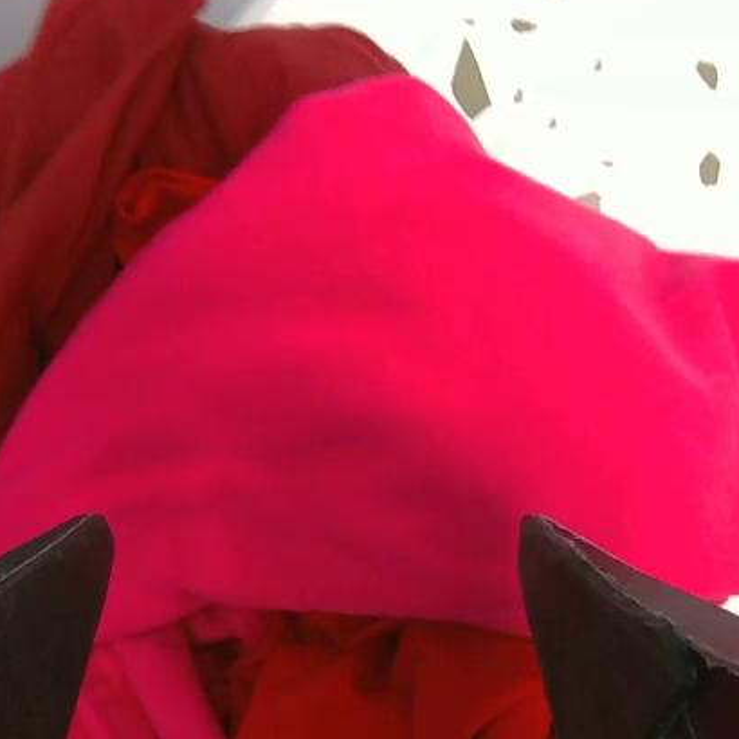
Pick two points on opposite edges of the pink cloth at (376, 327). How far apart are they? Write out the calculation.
Actual span ≈ 14.1 cm
Edge pixels: (293, 110), (492, 628)
Apparent span = √((492 − 293)² + (628 − 110)²) = 555 px
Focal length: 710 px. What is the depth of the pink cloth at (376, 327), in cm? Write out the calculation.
Depth = focal length × actual span ÷ apparent span = 710 × 14.1 ÷ 555 = 18.0 cm
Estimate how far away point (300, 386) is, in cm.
17.4
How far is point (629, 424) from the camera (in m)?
0.162
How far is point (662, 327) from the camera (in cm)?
17.9
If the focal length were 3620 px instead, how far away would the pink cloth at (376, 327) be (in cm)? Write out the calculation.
Depth = focal length × actual span ÷ apparent span = 3620 × 14.1 ÷ 555 = 92.0 cm
